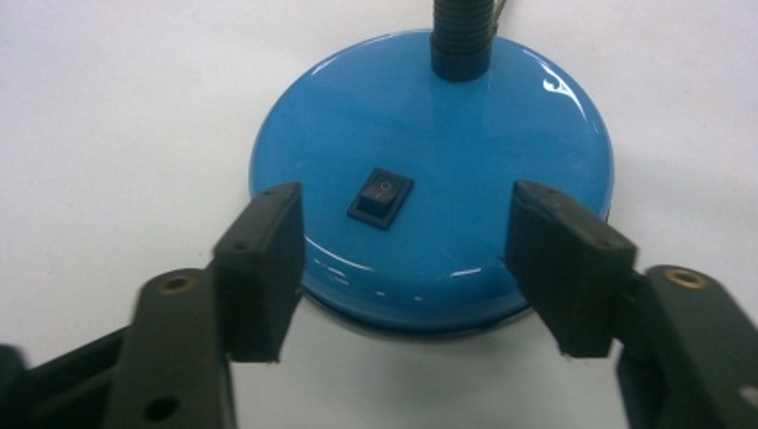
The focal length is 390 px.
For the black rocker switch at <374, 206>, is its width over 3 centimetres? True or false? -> false
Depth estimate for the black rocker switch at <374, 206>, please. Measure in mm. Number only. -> 128
